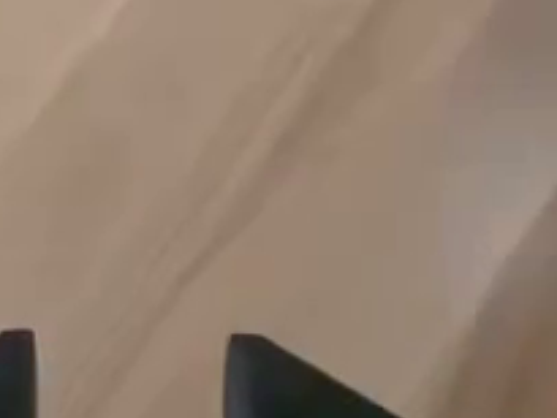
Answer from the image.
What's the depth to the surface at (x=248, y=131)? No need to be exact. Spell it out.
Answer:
twenty-seven centimetres
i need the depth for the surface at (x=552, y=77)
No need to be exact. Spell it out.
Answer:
twenty-eight centimetres
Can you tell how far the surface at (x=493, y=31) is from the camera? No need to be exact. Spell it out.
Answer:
twenty-eight centimetres
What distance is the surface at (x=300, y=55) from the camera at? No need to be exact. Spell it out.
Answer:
twenty-eight centimetres
